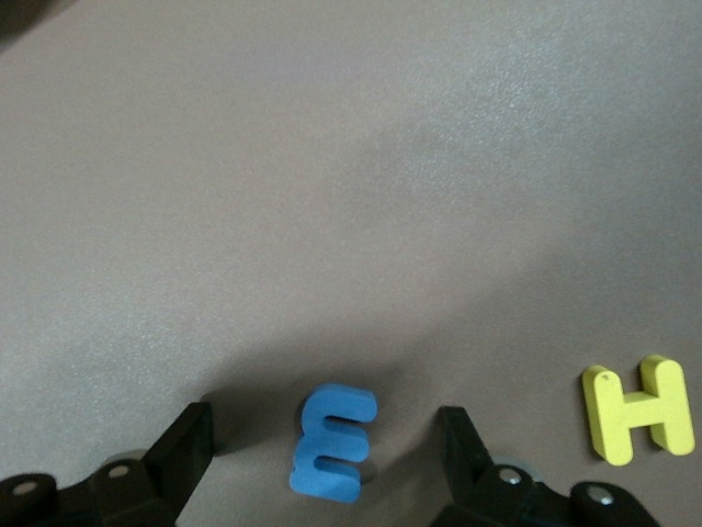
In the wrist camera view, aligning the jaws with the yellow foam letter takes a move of 0.110 meters right and 0.019 meters up.
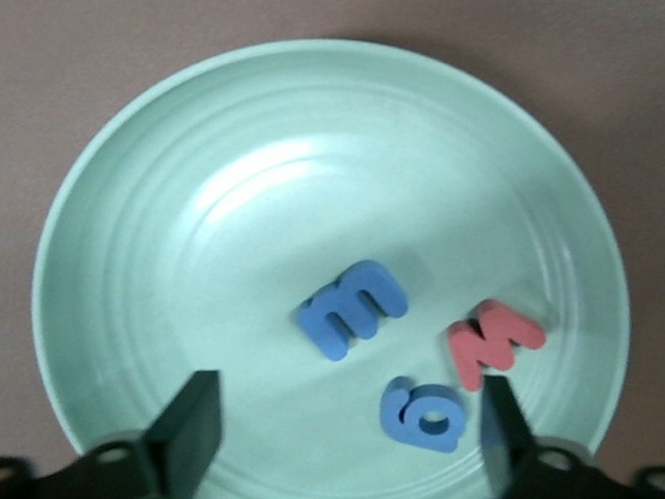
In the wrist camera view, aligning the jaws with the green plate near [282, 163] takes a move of 0.026 meters left and 0.073 meters up.
